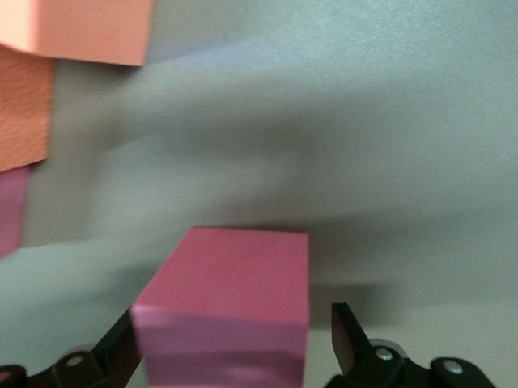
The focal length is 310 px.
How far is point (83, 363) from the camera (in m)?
0.102
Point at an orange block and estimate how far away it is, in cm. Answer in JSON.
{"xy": [26, 74], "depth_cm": 13.0}
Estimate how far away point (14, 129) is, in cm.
13.4
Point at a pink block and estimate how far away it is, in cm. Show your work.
Location: (222, 314)
Opposite edges: (132, 307), (307, 307)
Apparent span = 307 - 132 = 175 px
Real span ~ 5.8 cm
Distance = focal length * real span / apparent span = 310 * 5.8 / 175 = 10.3 cm
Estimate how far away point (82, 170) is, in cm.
15.7
